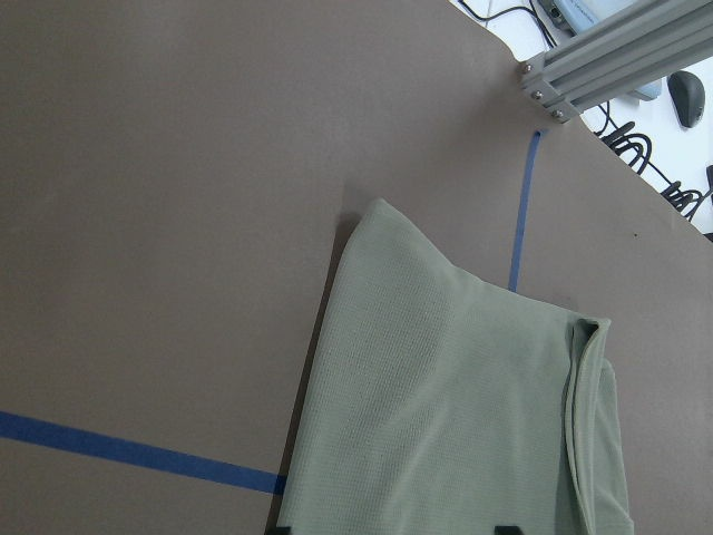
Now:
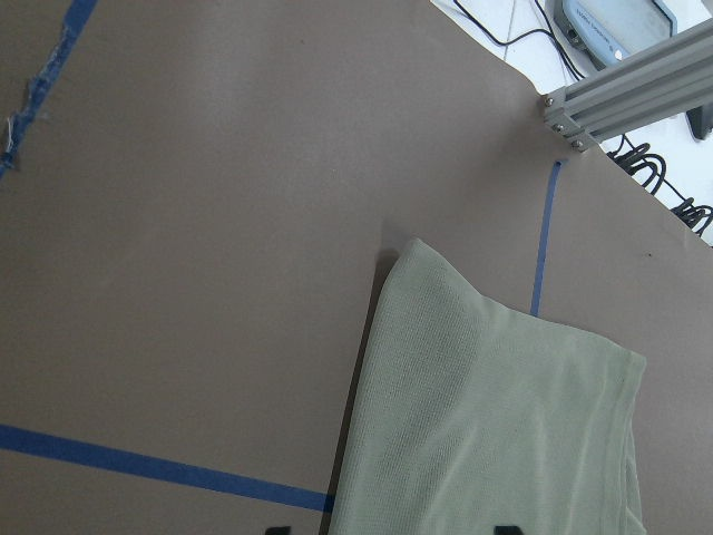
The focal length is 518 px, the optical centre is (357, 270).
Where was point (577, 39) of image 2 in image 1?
[560, 18]
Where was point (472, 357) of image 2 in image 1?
[444, 331]
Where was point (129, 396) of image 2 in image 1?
[43, 357]
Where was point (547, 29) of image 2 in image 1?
[529, 7]
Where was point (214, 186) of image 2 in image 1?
[150, 131]
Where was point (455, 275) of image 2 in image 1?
[424, 243]
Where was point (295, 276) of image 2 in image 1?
[244, 235]
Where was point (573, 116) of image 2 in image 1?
[552, 82]
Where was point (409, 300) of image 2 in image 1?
[373, 266]
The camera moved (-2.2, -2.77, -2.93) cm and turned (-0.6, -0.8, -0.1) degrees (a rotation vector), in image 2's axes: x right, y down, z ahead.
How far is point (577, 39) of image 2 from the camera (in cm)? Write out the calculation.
Match in image 1: (560, 18)
Lens distortion: small
Corrected for the turn = (560, 18) rotated by (0.6, 0.8, 0.1) degrees = (570, 10)
Shift in y = 10 − 39 = -29 px
Pixels from centre = 10 − 270 = -260 px
Depth = (focal length × move down − pixels from centre × move ahead) ÷ shift = (518 × (-2.77) − (-260) × (-2.93)) ÷ (-29) = (-1434.86 − 761.8) ÷ (-29) = -2196.66 ÷ (-29) = 75.7 cm
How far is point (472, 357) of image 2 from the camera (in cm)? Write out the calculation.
Match in image 1: (444, 331)
Lens distortion: small
Corrected for the turn = (444, 331) rotated by (0.6, 0.8, 0.1) degrees = (451, 326)
Shift in y = 326 − 357 = -31 px
Pixels from centre = 326 − 270 = 56 px
Depth = (focal length × move down − pixels from centre × move ahead) ÷ shift = (518 × (-2.77) − 56 × (-2.93)) ÷ (-31) = (-1434.86 − (-164.08)) ÷ (-31) = -1270.78 ÷ (-31) = 41.0 cm
